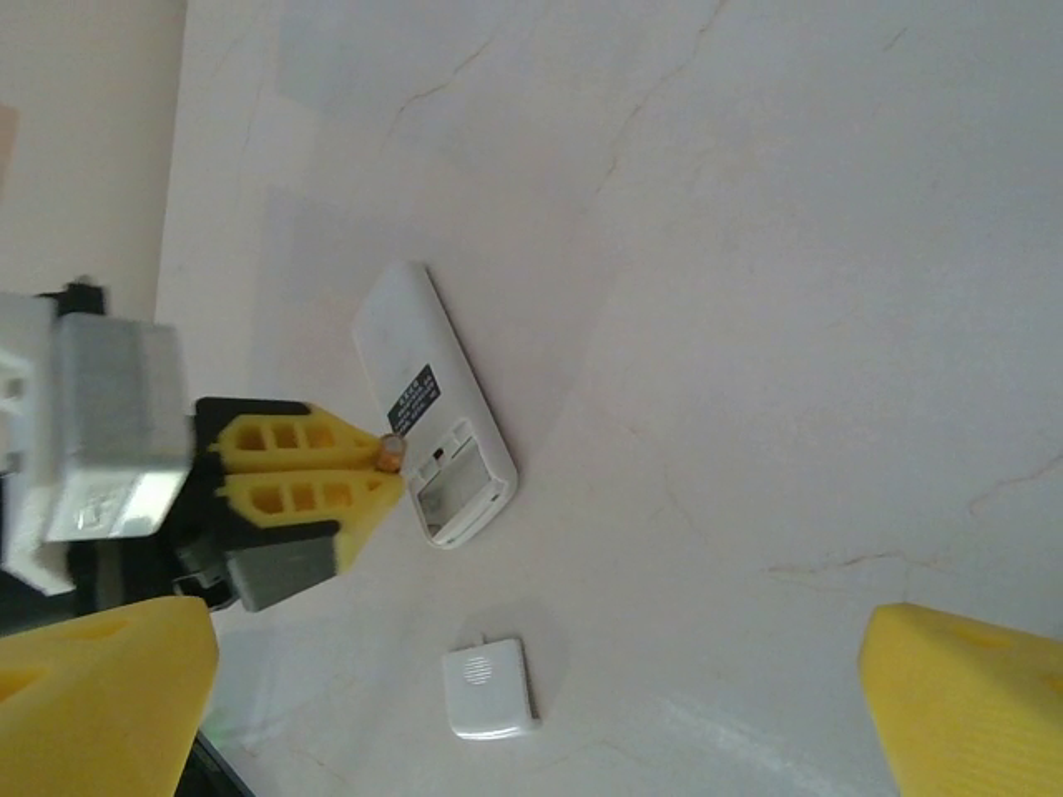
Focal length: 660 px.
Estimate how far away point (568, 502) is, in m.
0.242
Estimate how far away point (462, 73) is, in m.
0.309
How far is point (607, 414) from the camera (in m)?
0.233
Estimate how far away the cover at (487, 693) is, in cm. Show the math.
Actual size: about 3.6 cm
Opposite edges: (477, 646), (497, 740)
Size in the image = sqrt((497 - 477)^2 + (740 - 646)^2) = 96 px
Distance from the camera = focal length * actual size / size in the image = 660 * 3.6 / 96 = 24.8 cm
